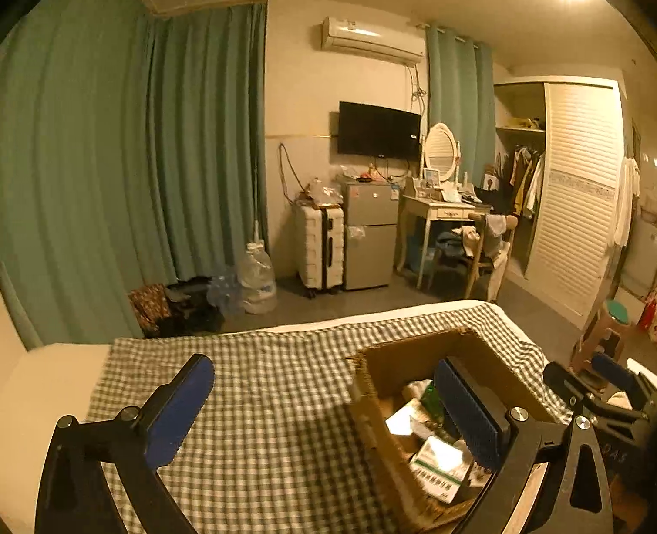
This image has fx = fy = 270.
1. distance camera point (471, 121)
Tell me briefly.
Point (471, 121) has a depth from the camera of 198.3 cm.
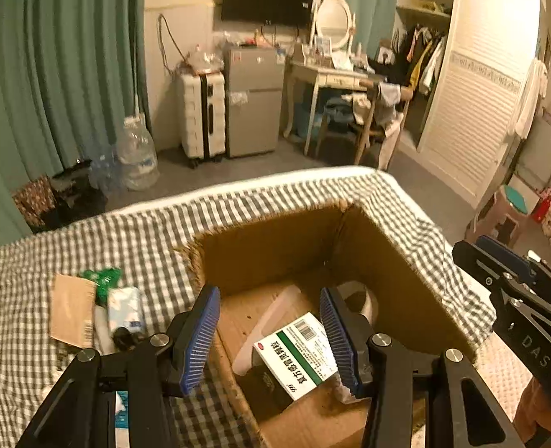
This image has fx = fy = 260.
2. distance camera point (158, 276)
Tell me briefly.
Point (158, 276) has a depth from the camera of 37.4 cm.
